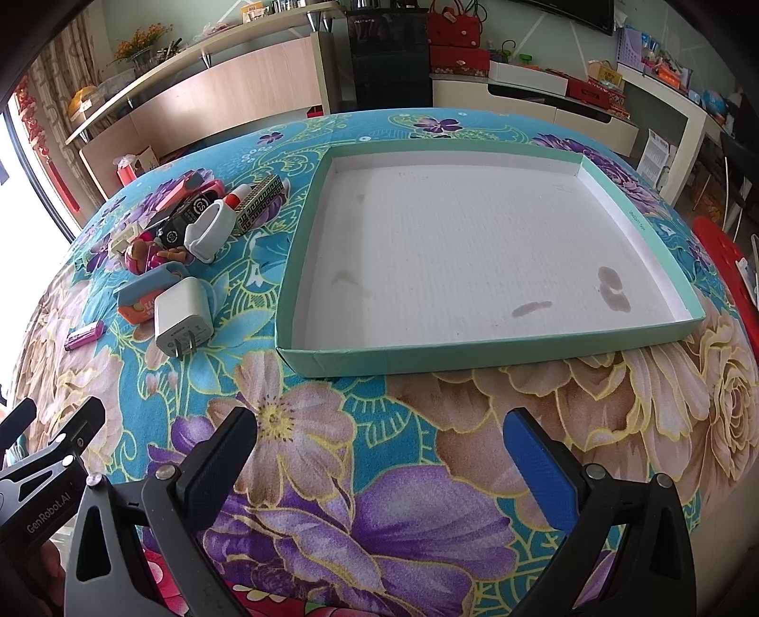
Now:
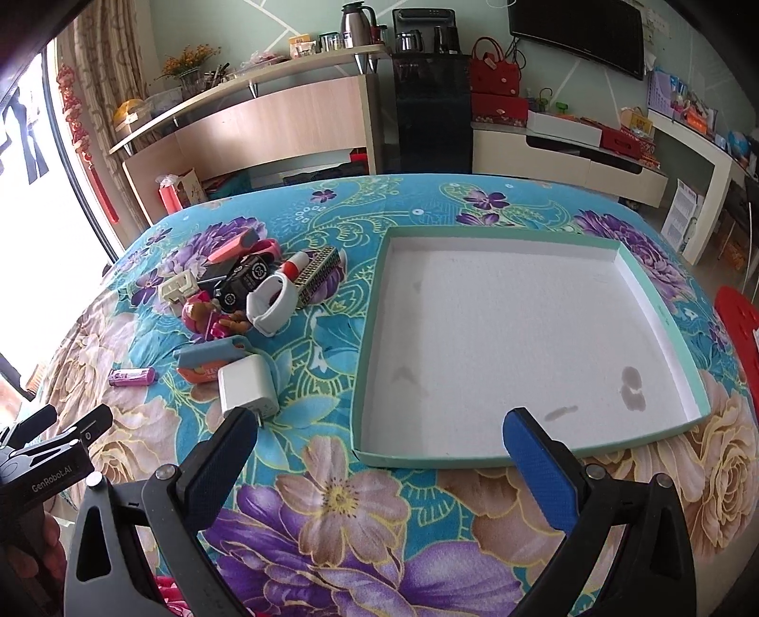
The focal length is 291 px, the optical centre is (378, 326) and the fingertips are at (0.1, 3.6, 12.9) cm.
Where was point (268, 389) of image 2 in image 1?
[201, 310]
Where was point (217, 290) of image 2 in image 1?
[159, 230]
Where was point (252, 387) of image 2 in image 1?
[184, 308]
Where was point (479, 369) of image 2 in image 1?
[431, 266]
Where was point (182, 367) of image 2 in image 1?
[122, 306]
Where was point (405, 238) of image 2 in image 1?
[348, 157]
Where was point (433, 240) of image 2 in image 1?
[378, 156]
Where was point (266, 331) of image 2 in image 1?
[204, 257]
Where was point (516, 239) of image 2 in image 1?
[468, 151]
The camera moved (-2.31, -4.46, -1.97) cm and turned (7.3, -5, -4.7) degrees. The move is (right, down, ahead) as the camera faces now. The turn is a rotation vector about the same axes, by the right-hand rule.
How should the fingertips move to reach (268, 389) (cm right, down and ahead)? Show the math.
In image 1: (201, 310)
Lens distortion: too large to triangulate
Estimated depth ≈ 19.5 cm
Right of the camera ≈ -7.9 cm
Down from the camera ≈ 4.6 cm
From the fingertips = (right, down, depth) - fingertips = (-7.9, 4.6, 19.5) - (0.1, 3.6, 12.9) = (-8.0, 1.0, 6.6) cm
Between the fingers? no
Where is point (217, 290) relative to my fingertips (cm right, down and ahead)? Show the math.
In image 1: (159, 230)
Lens distortion: too large to triangulate
Estimated depth ≈ 26.1 cm
Right of the camera ≈ -16.2 cm
Down from the camera ≈ -3.6 cm
From the fingertips = (right, down, depth) - fingertips = (-16.2, -3.6, 26.1) - (0.1, 3.6, 12.9) = (-16.3, -7.2, 13.2) cm
Between the fingers? no
